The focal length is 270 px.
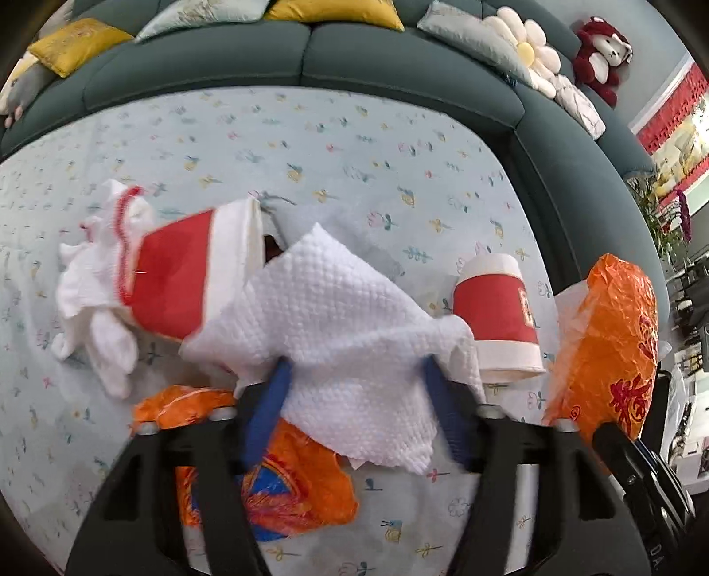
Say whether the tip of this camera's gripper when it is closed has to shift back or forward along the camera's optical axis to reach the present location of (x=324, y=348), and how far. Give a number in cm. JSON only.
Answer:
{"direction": "back", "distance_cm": 2.2}

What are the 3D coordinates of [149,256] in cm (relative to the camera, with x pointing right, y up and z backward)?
(-10.6, 1.6, -11.1)

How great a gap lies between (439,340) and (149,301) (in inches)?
5.37

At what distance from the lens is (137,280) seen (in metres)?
0.106

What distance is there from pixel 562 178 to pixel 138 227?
83.3 cm

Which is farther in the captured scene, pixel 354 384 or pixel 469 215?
pixel 469 215

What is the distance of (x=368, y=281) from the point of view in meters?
0.104

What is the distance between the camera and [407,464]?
12.5cm

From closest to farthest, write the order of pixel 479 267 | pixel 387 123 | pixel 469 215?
1. pixel 479 267
2. pixel 469 215
3. pixel 387 123

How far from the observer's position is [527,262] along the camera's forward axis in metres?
0.228

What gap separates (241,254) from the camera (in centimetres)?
11.3

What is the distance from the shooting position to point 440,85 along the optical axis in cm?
56.4

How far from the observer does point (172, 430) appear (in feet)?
0.212

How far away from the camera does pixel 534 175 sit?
1.998 ft

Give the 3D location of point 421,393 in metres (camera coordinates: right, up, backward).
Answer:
(0.031, -0.049, -0.118)

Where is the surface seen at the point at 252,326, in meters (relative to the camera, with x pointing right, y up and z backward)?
(-0.041, -0.015, -0.102)

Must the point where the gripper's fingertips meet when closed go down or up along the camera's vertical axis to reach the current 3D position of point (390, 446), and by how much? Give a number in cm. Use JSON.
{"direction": "down", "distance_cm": 4.6}

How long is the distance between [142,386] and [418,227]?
0.229 meters

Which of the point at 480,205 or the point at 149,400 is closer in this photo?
the point at 149,400

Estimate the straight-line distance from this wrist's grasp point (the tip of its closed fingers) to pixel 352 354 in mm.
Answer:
24

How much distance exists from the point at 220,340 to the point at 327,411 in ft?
0.185

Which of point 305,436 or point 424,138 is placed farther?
point 424,138

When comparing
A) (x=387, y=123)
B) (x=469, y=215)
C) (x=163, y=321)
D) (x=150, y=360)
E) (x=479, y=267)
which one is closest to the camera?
(x=163, y=321)

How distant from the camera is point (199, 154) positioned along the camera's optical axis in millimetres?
195

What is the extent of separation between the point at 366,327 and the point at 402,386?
0.033 meters

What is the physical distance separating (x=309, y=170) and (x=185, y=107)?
0.631 feet

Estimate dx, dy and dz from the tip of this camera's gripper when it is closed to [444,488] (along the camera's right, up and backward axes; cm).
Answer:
(5.9, -9.7, -0.7)
